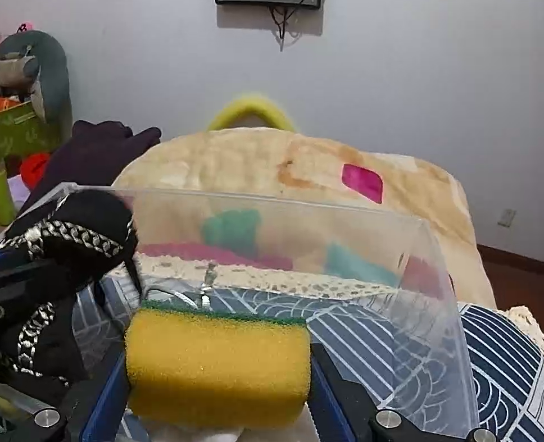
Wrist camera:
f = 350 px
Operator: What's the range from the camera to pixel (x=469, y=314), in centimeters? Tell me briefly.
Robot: I'd estimate 21.2 centimetres.
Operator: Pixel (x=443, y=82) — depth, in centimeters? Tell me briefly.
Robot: Somewhere near 123.7 centimetres.
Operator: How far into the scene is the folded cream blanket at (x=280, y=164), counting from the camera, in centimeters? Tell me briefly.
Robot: Depth: 64.6 centimetres.
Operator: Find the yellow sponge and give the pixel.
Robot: (x=218, y=369)
